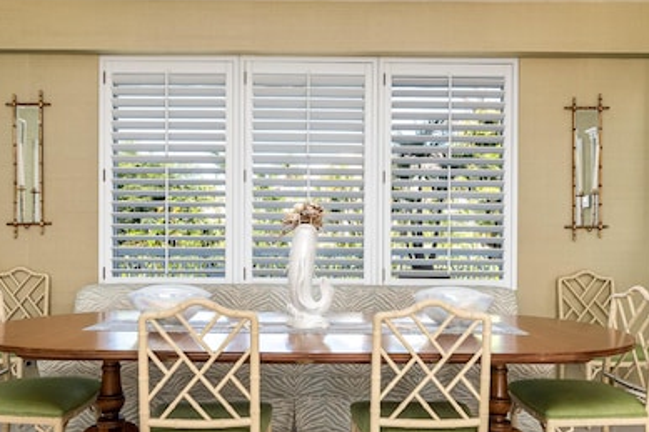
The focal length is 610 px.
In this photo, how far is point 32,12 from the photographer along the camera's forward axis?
13.7 feet

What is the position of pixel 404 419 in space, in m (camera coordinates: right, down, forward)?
(0.28, 0.73, 2.14)

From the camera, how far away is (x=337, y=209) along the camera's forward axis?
4321mm

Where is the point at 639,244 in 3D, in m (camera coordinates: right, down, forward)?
(2.22, 0.21, 4.36)

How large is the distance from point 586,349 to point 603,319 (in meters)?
2.30

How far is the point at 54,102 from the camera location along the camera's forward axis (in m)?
4.30

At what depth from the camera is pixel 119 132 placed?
432 cm

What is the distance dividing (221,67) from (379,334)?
2897mm

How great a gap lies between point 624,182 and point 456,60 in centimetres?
147

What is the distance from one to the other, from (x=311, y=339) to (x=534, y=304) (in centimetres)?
247

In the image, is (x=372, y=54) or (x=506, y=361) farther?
(x=372, y=54)

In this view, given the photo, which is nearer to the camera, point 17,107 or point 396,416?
point 396,416

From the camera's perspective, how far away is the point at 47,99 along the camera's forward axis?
4301mm

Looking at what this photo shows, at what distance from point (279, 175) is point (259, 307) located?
95 cm

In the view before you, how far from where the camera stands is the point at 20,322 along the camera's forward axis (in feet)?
9.16

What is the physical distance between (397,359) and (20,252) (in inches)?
126

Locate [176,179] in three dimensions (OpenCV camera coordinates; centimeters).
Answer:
(-105, -26, 430)

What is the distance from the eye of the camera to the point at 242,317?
2.02m

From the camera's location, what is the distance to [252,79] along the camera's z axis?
4.37 m

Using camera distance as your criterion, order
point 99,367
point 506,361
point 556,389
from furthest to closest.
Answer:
1. point 99,367
2. point 556,389
3. point 506,361

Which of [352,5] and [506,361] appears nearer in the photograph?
[506,361]

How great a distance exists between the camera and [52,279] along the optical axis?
4.23m

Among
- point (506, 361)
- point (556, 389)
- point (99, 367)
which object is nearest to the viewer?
point (506, 361)
